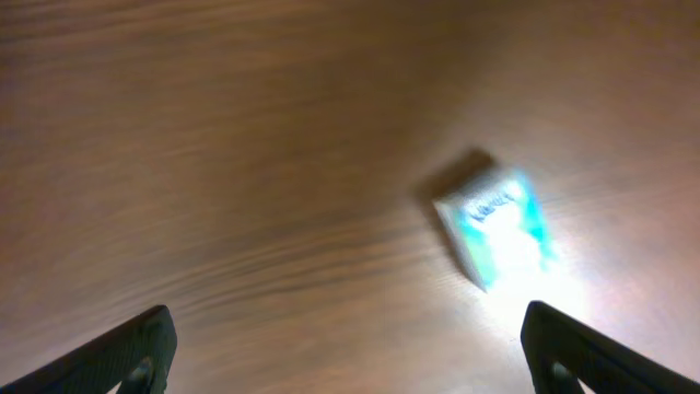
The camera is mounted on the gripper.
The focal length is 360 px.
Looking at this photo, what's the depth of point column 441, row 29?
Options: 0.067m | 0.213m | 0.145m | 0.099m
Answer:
0.213m
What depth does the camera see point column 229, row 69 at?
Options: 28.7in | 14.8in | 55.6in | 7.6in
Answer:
7.6in
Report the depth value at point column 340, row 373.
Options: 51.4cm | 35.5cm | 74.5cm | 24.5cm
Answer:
24.5cm
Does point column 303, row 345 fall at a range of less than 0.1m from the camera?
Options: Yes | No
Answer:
No
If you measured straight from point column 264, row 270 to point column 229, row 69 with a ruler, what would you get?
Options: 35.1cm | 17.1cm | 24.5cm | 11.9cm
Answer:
11.9cm
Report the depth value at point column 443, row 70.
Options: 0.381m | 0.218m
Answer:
0.218m
